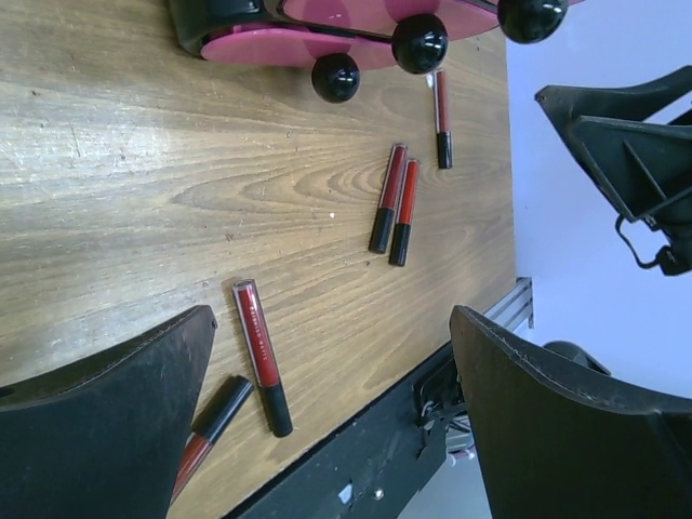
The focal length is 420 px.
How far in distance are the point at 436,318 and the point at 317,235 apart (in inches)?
8.35

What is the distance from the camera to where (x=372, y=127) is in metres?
0.358

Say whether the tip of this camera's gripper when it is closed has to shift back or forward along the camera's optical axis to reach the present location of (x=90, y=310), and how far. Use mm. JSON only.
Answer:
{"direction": "forward", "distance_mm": 38}

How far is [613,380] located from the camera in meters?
0.084

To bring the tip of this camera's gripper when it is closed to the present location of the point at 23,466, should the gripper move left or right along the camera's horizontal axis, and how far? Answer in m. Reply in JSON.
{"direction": "left", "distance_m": 0.043}

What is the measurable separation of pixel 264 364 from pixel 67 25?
0.192m

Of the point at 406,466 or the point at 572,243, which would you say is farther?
the point at 572,243

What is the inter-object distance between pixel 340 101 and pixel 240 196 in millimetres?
87

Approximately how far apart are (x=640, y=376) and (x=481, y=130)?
0.458 meters

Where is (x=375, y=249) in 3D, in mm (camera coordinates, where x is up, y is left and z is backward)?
(13, -22, -352)

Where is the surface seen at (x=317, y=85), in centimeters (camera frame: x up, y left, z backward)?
(11.0, 1.9, -26.0)

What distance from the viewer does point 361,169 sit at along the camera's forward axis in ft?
1.141

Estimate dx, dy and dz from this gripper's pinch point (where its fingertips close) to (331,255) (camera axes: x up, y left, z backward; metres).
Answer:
(0.025, 0.007, -0.171)

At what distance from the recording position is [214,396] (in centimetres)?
24.0

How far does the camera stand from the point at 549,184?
668 millimetres

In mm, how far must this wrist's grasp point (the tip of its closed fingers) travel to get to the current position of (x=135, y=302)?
111

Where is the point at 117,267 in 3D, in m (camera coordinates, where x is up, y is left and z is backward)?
(-0.001, 0.108, -0.196)

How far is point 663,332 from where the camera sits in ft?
2.034

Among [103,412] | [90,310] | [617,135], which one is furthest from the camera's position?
[617,135]

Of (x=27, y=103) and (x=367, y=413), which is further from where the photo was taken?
(x=367, y=413)

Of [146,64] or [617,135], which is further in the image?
[617,135]

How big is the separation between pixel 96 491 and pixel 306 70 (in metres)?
0.278

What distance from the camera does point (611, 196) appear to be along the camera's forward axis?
283 millimetres

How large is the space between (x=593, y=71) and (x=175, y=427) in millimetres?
705

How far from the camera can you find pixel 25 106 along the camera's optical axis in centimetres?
16.7

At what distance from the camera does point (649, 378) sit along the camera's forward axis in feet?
2.114

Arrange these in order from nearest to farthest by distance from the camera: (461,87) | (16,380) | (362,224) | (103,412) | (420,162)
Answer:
(103,412) < (16,380) < (362,224) < (420,162) < (461,87)
